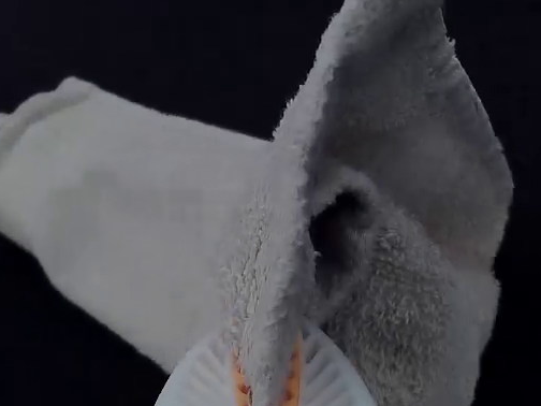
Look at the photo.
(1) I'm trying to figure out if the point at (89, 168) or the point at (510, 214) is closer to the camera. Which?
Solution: the point at (510, 214)
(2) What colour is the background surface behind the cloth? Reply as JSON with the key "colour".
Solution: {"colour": "black"}
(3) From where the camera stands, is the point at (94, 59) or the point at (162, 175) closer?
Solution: the point at (162, 175)
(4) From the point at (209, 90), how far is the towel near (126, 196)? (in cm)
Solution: 8.6 cm
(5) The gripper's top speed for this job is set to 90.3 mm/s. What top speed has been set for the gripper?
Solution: The gripper's top speed is set to 90.3 mm/s.
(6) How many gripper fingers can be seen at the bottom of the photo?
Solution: Two gripper fingers can be seen.
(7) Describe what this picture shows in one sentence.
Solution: A gripper with pale ribbed fingers and orange inner pads is pinching a fluffy light grey cloth against a dark background.
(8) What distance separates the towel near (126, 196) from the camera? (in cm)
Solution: 27.2 cm
